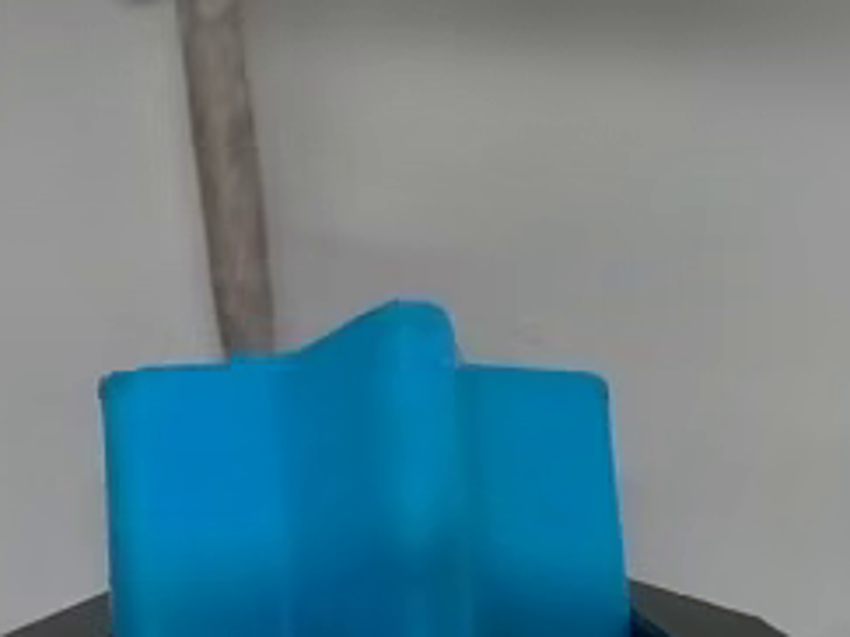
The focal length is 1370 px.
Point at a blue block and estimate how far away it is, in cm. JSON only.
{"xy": [365, 558], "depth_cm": 7.9}
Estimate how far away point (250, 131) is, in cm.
10.9
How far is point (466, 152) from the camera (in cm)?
11.0
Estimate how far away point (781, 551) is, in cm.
10.5
